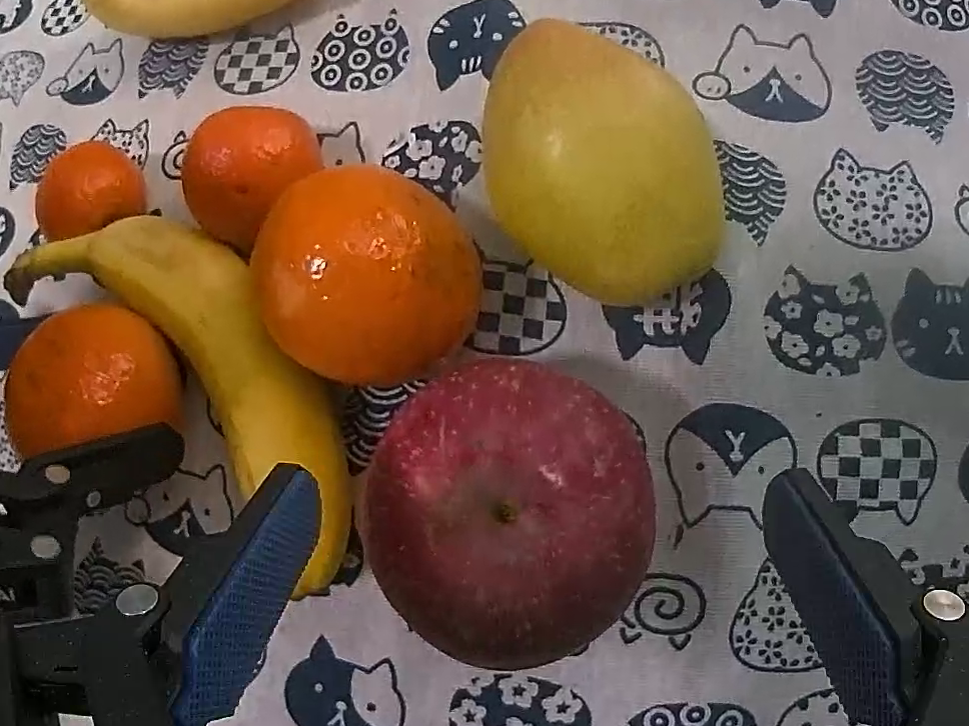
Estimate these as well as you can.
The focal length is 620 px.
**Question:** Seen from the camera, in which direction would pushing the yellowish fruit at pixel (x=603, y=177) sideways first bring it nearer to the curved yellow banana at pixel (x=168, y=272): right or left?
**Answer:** left

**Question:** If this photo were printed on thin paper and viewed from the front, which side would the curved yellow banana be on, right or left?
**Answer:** left

